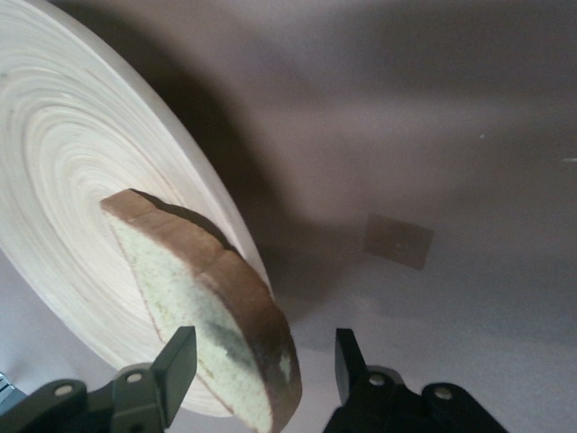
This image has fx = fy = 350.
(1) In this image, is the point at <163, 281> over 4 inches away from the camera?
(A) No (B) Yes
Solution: B
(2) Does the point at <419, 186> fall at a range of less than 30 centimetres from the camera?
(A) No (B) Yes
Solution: B
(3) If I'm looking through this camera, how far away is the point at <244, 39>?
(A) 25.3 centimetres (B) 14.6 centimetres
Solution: B
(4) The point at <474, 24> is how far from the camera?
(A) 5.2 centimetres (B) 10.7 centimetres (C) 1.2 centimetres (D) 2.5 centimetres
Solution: B
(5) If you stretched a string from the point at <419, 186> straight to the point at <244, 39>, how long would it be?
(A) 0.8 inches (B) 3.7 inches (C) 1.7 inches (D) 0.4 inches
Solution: B
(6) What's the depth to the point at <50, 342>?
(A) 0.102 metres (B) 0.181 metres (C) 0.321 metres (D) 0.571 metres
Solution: D
